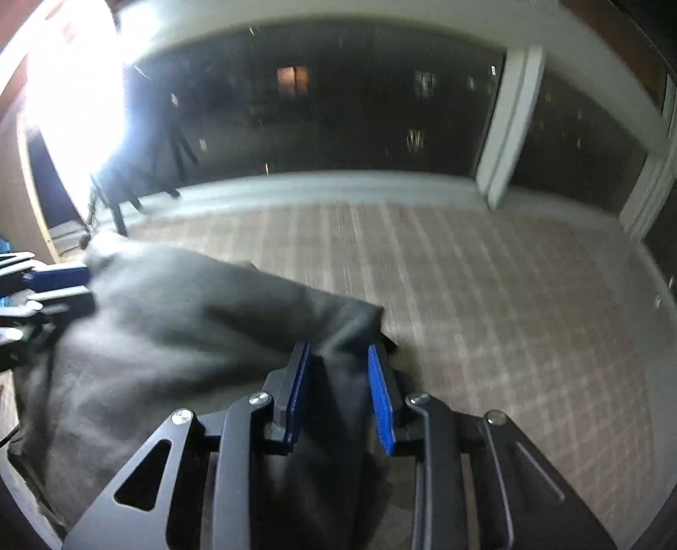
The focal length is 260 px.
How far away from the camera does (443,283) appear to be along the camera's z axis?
12.97 inches

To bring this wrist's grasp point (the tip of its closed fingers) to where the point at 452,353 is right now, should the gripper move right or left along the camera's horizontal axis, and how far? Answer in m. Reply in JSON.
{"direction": "right", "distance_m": 0.127}

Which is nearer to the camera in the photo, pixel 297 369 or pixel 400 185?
pixel 297 369

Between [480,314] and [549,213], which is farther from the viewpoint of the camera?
[549,213]

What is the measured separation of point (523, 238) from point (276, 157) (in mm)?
481

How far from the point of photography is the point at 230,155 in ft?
1.345

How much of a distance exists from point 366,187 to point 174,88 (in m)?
0.402

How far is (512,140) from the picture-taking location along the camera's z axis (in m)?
0.332

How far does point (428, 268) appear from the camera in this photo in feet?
1.136

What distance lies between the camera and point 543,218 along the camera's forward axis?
0.441 m

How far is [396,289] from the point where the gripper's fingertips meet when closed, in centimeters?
21.1

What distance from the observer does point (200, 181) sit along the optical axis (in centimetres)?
44.3

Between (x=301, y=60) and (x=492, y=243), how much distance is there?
42.3 cm

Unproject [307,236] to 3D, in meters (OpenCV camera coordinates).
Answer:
(-0.047, -0.069, 0.389)

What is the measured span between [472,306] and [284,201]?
35.2cm

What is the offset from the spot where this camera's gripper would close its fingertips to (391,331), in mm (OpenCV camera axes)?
(59, 19, 158)

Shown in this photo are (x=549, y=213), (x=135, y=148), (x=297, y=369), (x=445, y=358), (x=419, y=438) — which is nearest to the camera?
(x=419, y=438)

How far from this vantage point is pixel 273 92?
320 mm

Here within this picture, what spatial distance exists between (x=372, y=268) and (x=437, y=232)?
13.8cm

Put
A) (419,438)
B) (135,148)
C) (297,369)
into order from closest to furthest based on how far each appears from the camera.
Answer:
(419,438) → (297,369) → (135,148)

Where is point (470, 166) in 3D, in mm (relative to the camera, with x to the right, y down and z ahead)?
(267, -233, 440)

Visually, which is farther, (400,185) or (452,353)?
(400,185)

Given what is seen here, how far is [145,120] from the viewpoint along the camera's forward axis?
1.005 ft

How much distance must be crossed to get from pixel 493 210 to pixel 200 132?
1.892 ft

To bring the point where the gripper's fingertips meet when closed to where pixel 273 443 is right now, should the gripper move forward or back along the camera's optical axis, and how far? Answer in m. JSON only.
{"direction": "back", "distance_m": 0.069}

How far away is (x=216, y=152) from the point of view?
0.399 metres

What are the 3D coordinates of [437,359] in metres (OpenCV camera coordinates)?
(0.109, 0.085, 0.264)
